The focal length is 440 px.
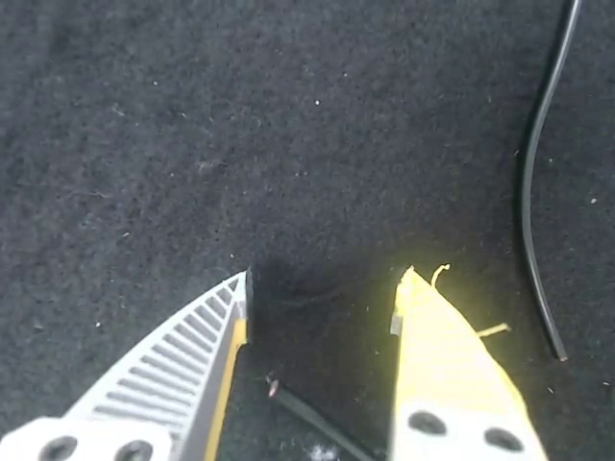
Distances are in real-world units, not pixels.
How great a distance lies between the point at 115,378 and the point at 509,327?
0.371ft

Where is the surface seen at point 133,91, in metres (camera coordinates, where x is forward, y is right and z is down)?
(0.121, -0.045, -0.037)

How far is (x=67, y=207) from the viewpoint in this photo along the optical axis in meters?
0.121

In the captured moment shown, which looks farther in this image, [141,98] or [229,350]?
[141,98]

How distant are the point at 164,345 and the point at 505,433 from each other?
0.066 metres

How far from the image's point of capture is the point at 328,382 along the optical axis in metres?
0.131

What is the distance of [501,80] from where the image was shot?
132 millimetres

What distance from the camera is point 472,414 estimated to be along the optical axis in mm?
74

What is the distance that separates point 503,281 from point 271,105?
0.088 meters

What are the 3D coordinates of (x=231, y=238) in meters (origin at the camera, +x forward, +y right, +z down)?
(0.126, -0.019, 0.004)

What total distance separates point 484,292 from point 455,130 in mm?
50

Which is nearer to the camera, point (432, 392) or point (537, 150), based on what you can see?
point (432, 392)

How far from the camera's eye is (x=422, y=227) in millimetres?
131

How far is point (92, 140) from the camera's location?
12.0 centimetres

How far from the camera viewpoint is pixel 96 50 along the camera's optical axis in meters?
0.119

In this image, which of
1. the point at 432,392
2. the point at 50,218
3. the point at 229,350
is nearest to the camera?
the point at 432,392

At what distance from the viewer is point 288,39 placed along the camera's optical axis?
0.407 ft

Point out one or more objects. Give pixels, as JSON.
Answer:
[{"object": "black cable", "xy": [527, 193]}]
